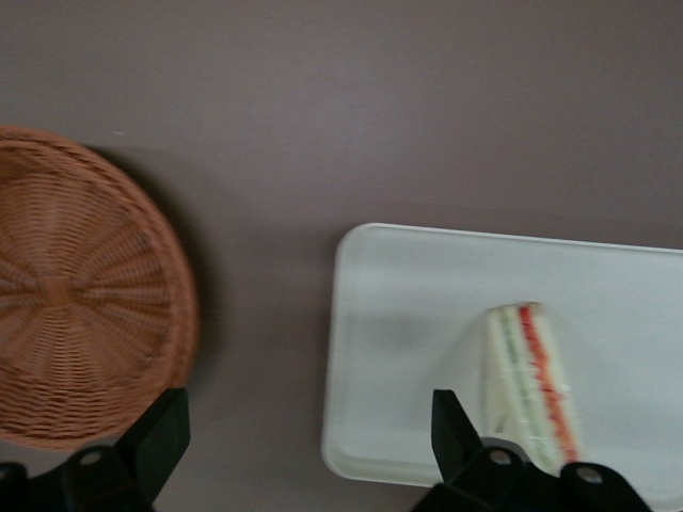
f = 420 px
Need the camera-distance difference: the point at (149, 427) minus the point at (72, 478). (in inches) ~0.9 in.
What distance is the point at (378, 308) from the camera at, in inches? ~15.4 in.
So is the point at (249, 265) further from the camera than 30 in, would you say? No.
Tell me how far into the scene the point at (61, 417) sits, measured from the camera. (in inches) ~15.8 in.
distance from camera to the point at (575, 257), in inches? ~14.5 in.
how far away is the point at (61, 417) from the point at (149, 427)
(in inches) ~14.7 in.
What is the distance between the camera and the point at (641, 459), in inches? ~16.0 in.
